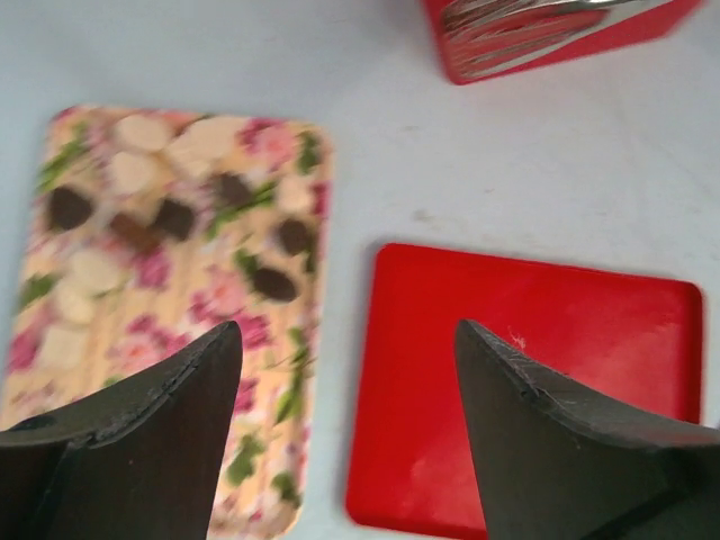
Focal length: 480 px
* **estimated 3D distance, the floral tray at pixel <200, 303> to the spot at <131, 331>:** 54 millimeters.
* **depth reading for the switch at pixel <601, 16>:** Can't see any switch.
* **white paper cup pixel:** Not in this picture.
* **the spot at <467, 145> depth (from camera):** 380 millimeters.
